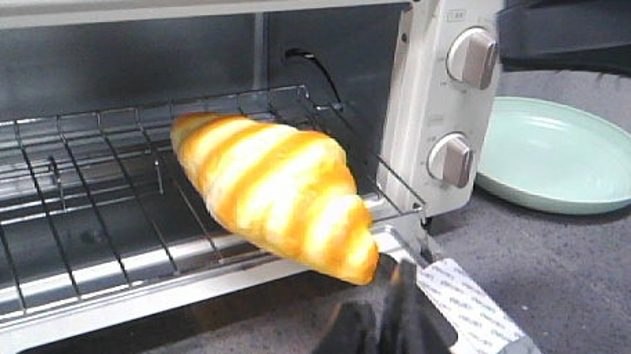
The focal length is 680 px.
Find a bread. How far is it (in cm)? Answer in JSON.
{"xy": [274, 181], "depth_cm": 34.6}
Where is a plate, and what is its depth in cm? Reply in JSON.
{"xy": [555, 158], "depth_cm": 64.5}
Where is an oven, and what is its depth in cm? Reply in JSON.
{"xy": [103, 20], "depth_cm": 30.4}
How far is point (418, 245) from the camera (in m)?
0.441
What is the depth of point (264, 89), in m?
0.576
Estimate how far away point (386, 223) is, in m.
0.455
